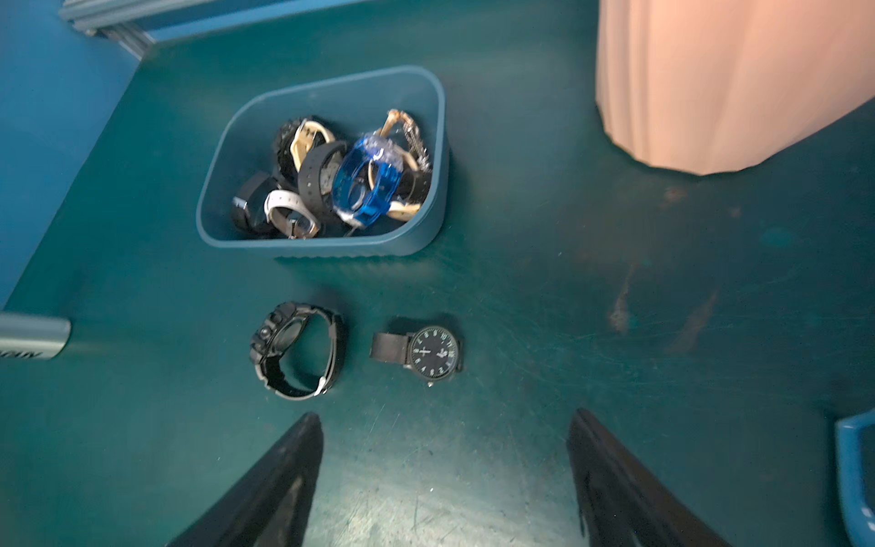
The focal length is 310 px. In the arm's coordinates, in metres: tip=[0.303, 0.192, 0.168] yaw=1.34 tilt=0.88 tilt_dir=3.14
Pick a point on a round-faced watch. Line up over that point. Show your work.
Round-faced watch: pixel (433, 352)
Where the gripper would land: (490, 414)
Error right in the image ~ -0.042 m
Error up in the image ~ 0.042 m
Image right, in the arm's axes = (cos(yaw), sin(yaw)) = (cos(1.34), sin(1.34)) = (0.229, 0.973)
Image up, in the arm's axes = (-sin(yaw), cos(yaw)) = (-0.973, 0.229)
Move = error right * image right + error up * image up = -0.042 * (0.229, 0.973) + 0.042 * (-0.973, 0.229) = (-0.050, -0.031) m
Goal = tip + move = (0.303, 0.192) + (-0.050, -0.031) = (0.253, 0.161) m
Length of the move = sqrt((-0.050)**2 + (-0.031)**2) = 0.059 m
Lined up to begin with (within 0.02 m)? 0.059 >= 0.02, so no
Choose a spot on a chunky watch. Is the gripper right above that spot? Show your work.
Chunky watch: pixel (296, 351)
Where the gripper would land: (490, 414)
Error right in the image ~ -0.183 m
Error up in the image ~ 0.047 m
Image right, in the arm's axes = (cos(yaw), sin(yaw)) = (cos(1.34), sin(1.34)) = (0.229, 0.973)
Image up, in the arm's axes = (-sin(yaw), cos(yaw)) = (-0.973, 0.229)
Move = error right * image right + error up * image up = -0.183 * (0.229, 0.973) + 0.047 * (-0.973, 0.229) = (-0.088, -0.167) m
Goal = tip + move = (0.303, 0.192) + (-0.088, -0.167) = (0.215, 0.025) m
Length of the move = sqrt((-0.088)**2 + (-0.167)**2) = 0.189 m
Lined up (within 0.02 m)? 0.189 >= 0.02, so no
